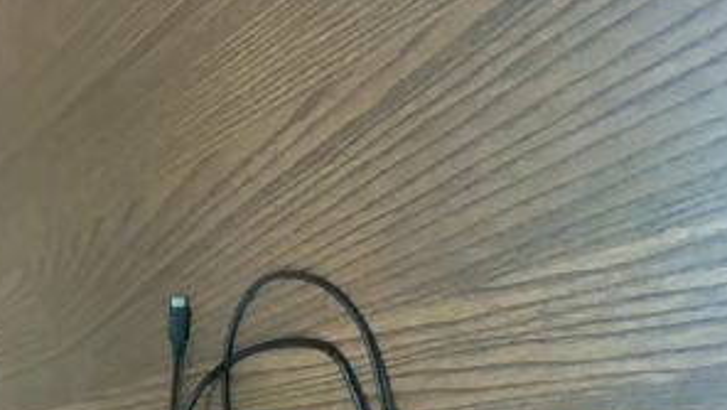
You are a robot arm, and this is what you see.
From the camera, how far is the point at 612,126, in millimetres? about 320mm
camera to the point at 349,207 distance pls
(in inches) about 16.1in
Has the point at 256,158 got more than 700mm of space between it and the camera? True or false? false
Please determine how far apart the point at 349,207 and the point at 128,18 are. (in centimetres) about 22.3cm
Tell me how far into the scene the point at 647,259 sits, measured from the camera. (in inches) about 12.4in
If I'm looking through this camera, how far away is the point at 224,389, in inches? about 19.1in
